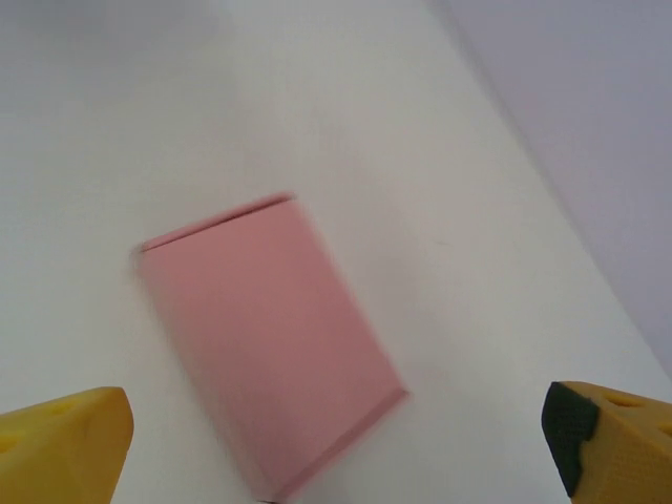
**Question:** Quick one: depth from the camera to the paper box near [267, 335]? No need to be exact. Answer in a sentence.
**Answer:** The paper box near [267, 335] is at a depth of 0.26 m.

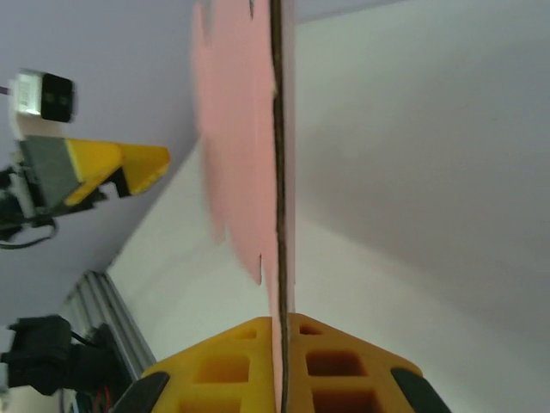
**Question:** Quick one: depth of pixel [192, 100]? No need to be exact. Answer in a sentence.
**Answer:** Pixel [192, 100] is at a depth of 0.74 m.

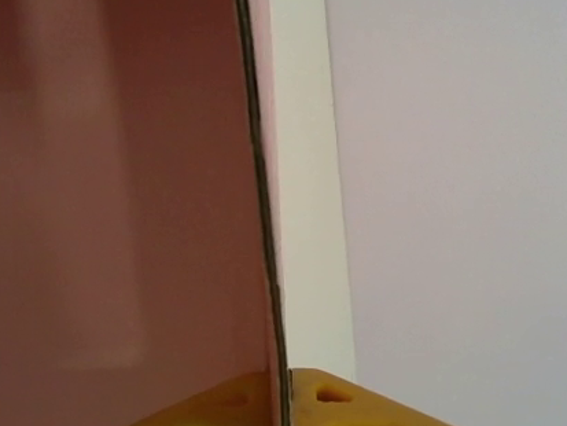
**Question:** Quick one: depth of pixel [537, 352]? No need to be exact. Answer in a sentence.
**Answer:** Pixel [537, 352] is at a depth of 0.44 m.

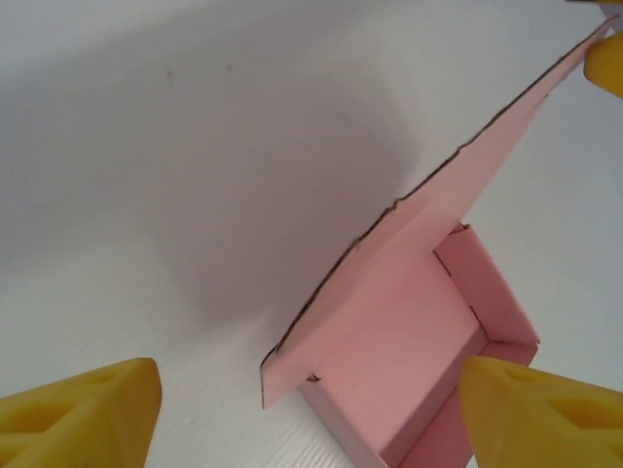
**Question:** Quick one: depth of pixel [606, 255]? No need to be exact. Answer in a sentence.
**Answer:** Pixel [606, 255] is at a depth of 0.39 m.

